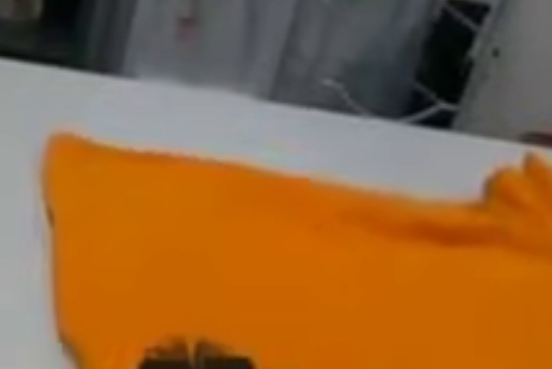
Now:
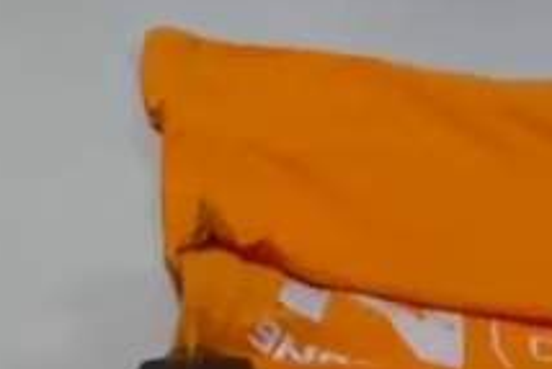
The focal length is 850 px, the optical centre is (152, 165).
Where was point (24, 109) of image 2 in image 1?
out of view
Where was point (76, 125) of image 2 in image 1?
out of view
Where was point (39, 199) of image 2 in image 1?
out of view
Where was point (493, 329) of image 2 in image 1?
out of view
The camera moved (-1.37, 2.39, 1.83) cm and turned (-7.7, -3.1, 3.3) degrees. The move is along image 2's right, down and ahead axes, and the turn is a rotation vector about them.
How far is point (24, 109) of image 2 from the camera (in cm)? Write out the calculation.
Match in image 1: out of view, so can't triangulate
Depth by eye: about 39.5 cm
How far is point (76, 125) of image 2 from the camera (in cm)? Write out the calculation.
Match in image 1: out of view, so can't triangulate
Depth by eye: about 39.1 cm
